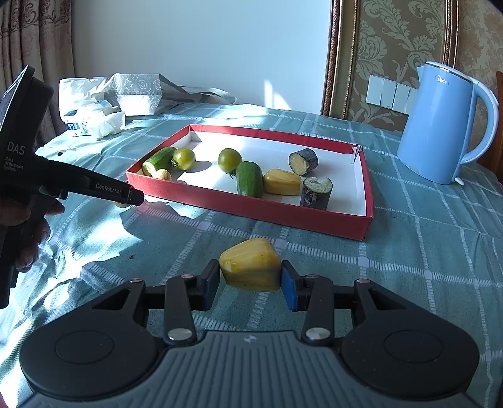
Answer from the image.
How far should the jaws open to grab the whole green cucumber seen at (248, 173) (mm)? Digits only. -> 30
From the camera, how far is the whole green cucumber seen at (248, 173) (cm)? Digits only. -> 28.1
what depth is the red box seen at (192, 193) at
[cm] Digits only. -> 27.0
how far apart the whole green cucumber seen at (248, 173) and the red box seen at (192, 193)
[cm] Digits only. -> 7.1
